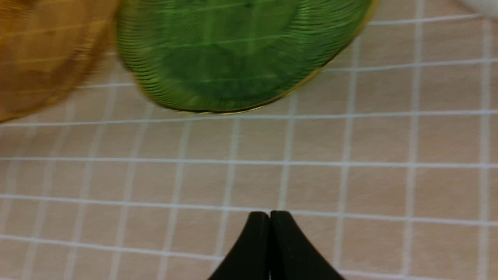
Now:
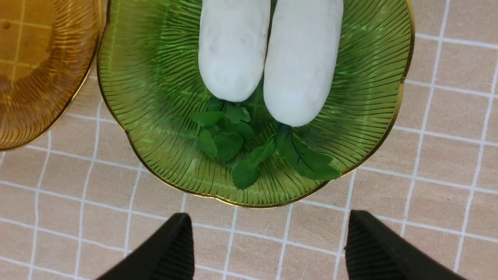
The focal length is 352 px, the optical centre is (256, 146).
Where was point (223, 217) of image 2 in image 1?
[159, 171]
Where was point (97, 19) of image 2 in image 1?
out of view
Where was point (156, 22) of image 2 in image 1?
out of view
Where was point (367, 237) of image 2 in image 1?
on the gripper
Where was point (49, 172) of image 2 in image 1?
out of view
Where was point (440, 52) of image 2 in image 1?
out of view
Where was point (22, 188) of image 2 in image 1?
out of view
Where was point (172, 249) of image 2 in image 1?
on the gripper
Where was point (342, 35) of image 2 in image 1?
out of view
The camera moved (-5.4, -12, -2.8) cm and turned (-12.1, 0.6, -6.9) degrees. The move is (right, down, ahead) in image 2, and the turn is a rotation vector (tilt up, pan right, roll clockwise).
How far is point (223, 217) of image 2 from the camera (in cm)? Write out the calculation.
Same point in image 1: (159, 171)
Lens distortion: small
Without the rotation = (159, 171) rotated by (12.1, -0.6, 6.9) degrees = (156, 84)
Parallax in y = 84 - 217 = -133 px
Pixels from centre = 84 - 146 = -62 px
Depth = (focal length * move down - pixels from centre * move ahead) / parallax = (352 * (-12) - (-62) * (-2.8)) / (-133) = (-4224 - 173.6) / (-133) = -4397.6 / (-133) = 33.1 cm
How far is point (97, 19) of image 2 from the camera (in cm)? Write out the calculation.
Same point in image 1: out of view, so can't triangulate
Estimated depth: about 30.4 cm
